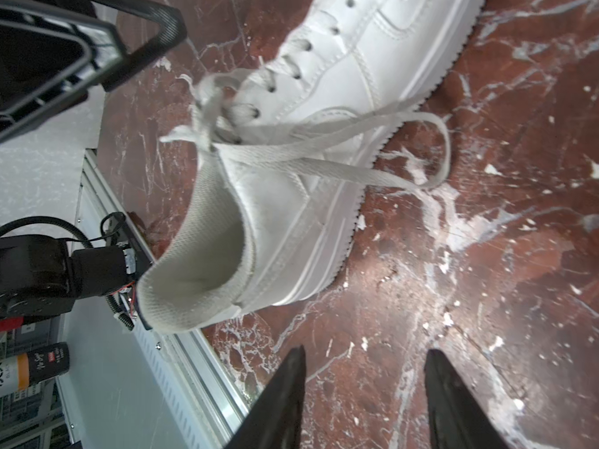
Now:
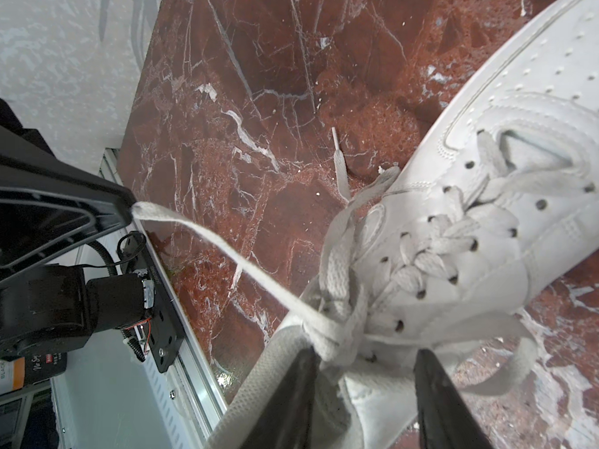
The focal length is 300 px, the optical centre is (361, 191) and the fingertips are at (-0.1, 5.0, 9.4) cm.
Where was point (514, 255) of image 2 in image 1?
[341, 50]
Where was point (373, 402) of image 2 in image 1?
[247, 179]
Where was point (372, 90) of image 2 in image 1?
[286, 14]
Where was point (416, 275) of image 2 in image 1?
[265, 73]
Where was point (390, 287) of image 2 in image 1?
[245, 83]
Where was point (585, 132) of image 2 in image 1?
out of view
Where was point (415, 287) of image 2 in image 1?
[265, 83]
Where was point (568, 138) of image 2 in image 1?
out of view
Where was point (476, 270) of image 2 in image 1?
[313, 66]
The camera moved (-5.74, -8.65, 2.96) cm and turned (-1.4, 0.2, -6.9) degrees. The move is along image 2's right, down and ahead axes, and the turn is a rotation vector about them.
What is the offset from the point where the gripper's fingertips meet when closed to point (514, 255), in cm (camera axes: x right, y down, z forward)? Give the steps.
Match in image 1: (341, 50)
Lens distortion: small
Corrected for the turn = (341, 50) rotated by (1.4, -0.2, 6.9) degrees = (357, 39)
Disparity in y = 39 − 255 = -216 px
Pixels from centre = 39 − 191 = -152 px
Depth = (focal length × move down − pixels from centre × move ahead) / disparity = (300 × (-8.65) − (-152) × 2.96) / (-216) = (-2595 − (-449.92)) / (-216) = -2145.08 / (-216) = 9.9 cm
Right of the camera = (x − centre x) × depth / focal length = (514 − 361) × 9.9 / 300 = 5.0 cm
Down from the camera = (y − centre y) × depth / focal length = (255 − 191) × 9.9 / 300 = 2.1 cm
From the fingertips = (right, down, depth) − fingertips = (5.0, 2.1, 9.9) − (-0.1, 5.0, 9.4) = (5.1, -2.9, 0.5) cm
Between the fingers? no
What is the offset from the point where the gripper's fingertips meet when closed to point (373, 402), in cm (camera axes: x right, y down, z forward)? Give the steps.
Match in image 1: (247, 179)
Lens distortion: small
Corrected for the turn = (247, 179) rotated by (1.4, -0.2, 6.9) degrees = (248, 158)
Disparity in y = 158 − 402 = -244 px
Pixels from centre = 158 − 191 = -33 px
Depth = (focal length × move down − pixels from centre × move ahead) / disparity = (300 × (-8.65) − (-33) × 2.96) / (-244) = (-2595 − (-97.68)) / (-244) = -2497.32 / (-244) = 10.2 cm
Right of the camera ≈ 0.4 cm
Down from the camera ≈ 6.7 cm
From the fingertips = (right, down, depth) − fingertips = (0.4, 6.7, 10.2) − (-0.1, 5.0, 9.4) = (0.5, 1.7, 0.8) cm
Between the fingers? no
